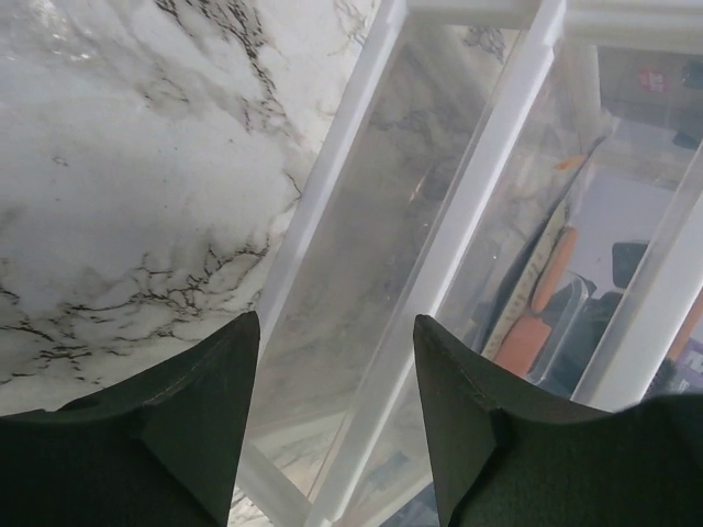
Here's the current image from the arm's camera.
Checking: how far is pixel (x=437, y=129) from my camera right now?
10.1 inches.
At which pixel can you see a white frame rail, and how far away, in inches?
(x=461, y=242), 5.9 inches
